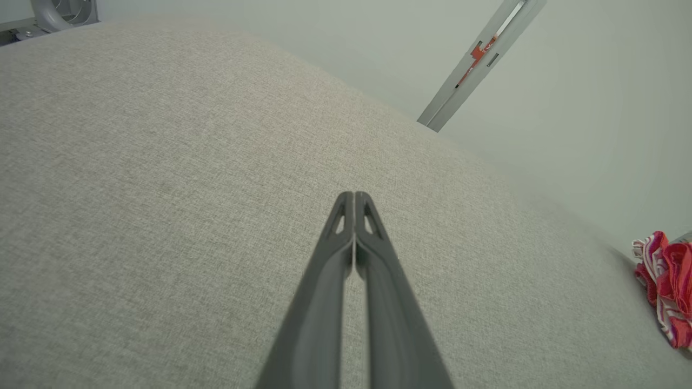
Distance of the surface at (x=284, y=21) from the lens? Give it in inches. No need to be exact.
It's 26in away.

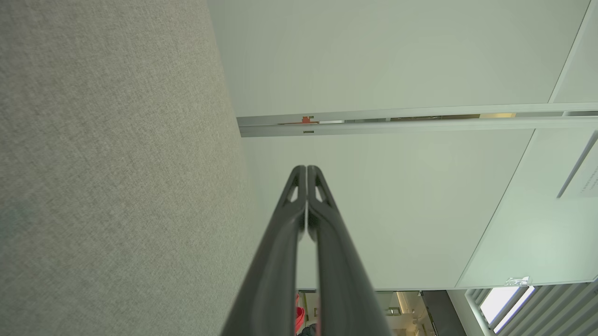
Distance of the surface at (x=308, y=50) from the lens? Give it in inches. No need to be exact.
It's 25in away.

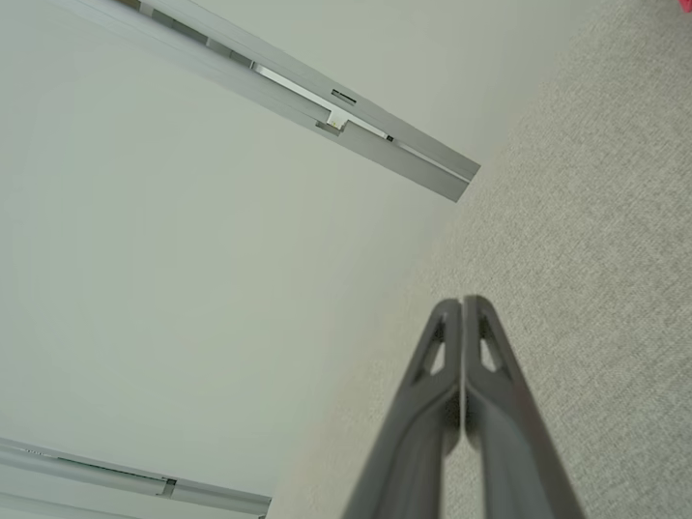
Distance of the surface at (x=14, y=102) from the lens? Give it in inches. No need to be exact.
It's 29in away.

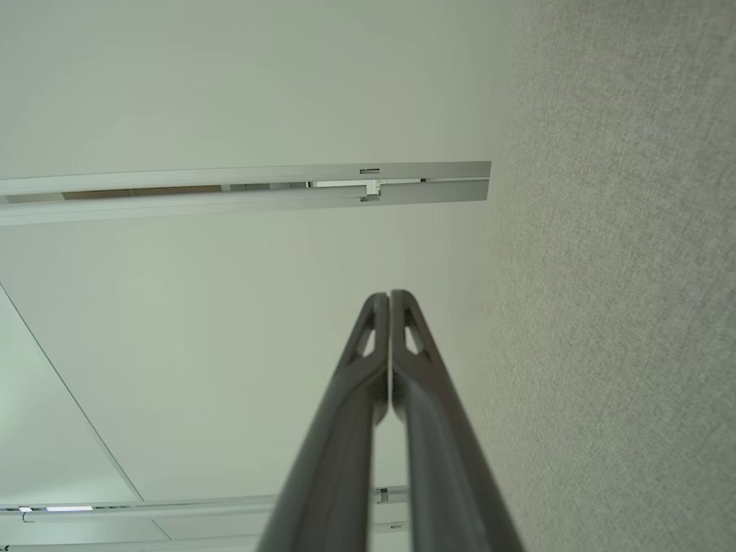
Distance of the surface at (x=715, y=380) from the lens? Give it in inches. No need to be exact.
It's 6in away.

